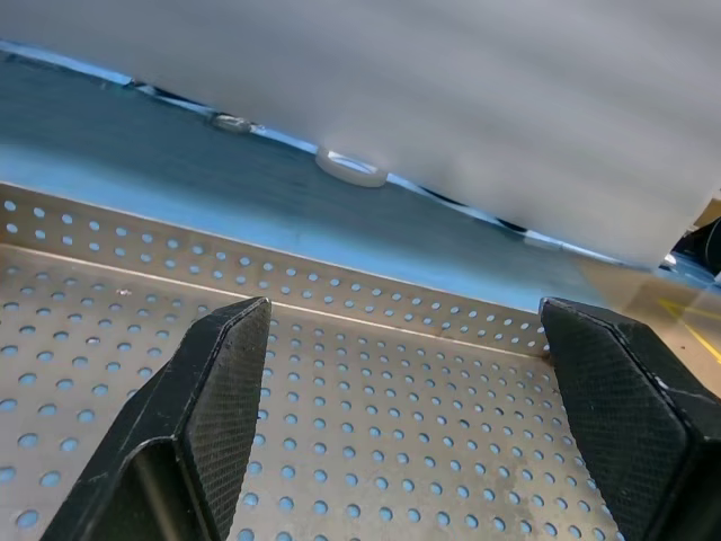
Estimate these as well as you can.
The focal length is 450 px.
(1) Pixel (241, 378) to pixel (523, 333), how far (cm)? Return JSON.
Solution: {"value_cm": 30.9}
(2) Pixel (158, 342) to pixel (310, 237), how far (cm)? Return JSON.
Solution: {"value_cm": 18.1}
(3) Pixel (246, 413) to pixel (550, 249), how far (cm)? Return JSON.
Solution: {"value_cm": 58.5}
